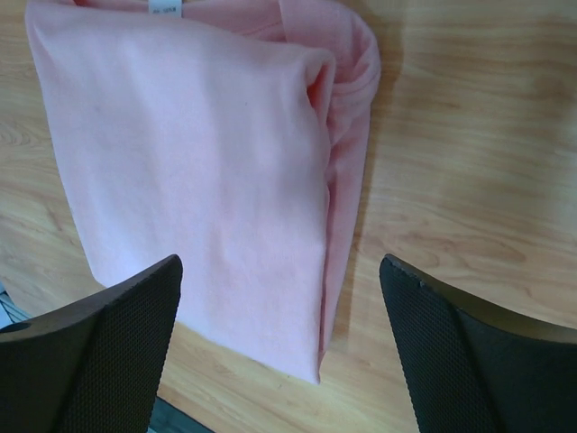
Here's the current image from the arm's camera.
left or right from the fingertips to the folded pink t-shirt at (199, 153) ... left
